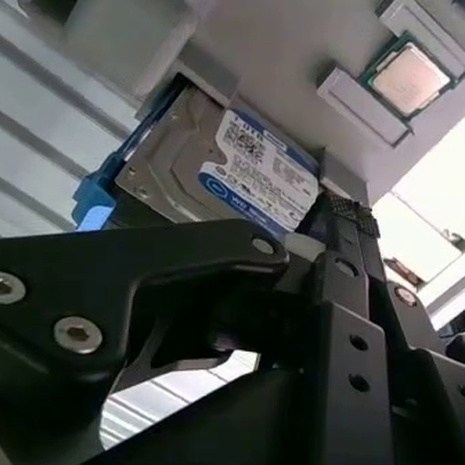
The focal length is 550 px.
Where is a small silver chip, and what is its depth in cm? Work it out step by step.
Location: (408, 79)
Opposite edges: (385, 58), (431, 101)
Span in pixels = √((431 − 385)² + (101 − 58)²) = 63 px
Real span ≈ 3.4 cm
Depth = focal length × real span / span in pixels = 550 × 3.4 / 63 = 29.7 cm
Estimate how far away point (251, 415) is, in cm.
7.9
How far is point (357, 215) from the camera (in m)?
0.16
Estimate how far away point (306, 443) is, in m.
0.07
